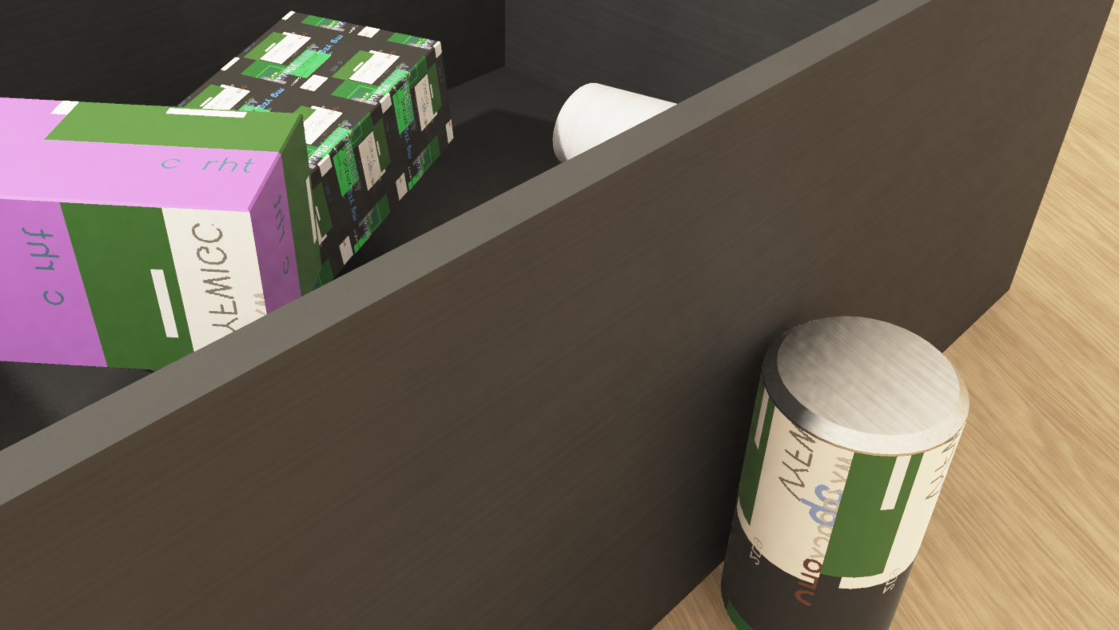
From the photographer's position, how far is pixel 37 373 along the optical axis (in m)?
0.51

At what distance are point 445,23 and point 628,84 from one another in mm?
132

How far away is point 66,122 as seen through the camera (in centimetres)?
37.5

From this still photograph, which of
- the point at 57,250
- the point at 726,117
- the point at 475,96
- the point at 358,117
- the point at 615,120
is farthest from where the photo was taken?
the point at 475,96

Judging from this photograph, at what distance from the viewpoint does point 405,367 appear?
8.79 inches

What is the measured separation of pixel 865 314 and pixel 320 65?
28.9 centimetres

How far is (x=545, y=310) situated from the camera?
0.830 ft

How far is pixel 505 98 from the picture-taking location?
2.440 ft

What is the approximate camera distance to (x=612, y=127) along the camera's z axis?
59.1 cm

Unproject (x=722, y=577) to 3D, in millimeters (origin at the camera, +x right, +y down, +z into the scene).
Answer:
(64, 103, 415)

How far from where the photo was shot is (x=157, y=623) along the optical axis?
0.20m

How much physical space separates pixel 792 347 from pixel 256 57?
0.33 meters

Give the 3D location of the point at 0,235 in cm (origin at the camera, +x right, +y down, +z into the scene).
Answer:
(-18.1, -2.6, 34.3)

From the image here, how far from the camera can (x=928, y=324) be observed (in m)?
0.50

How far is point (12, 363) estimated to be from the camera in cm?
51.4

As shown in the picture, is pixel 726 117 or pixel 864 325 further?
pixel 864 325

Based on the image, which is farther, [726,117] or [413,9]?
[413,9]

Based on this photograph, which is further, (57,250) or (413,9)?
(413,9)

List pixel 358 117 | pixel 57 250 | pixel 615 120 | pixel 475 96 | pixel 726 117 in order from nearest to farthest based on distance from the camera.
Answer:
pixel 726 117
pixel 57 250
pixel 358 117
pixel 615 120
pixel 475 96

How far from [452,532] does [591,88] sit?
401 mm

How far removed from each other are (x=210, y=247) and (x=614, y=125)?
0.982 feet

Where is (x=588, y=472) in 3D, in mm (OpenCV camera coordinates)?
(8, 46, 308)

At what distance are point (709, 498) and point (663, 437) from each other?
0.07 meters
